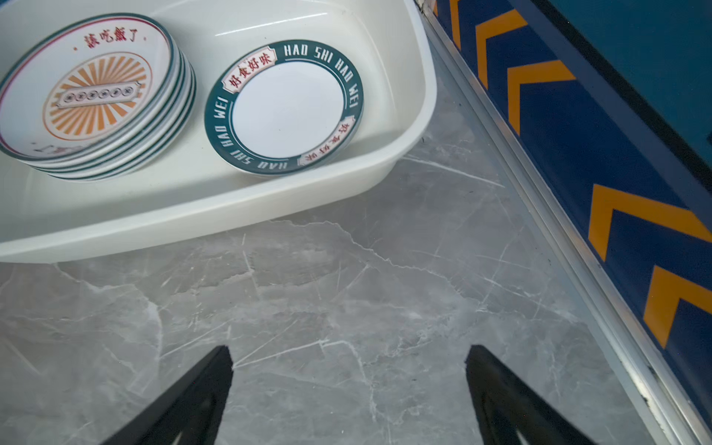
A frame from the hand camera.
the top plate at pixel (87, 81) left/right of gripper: left
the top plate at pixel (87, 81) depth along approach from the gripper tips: 27.7 centimeters
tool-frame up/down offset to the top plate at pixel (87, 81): 8.8 centimeters up
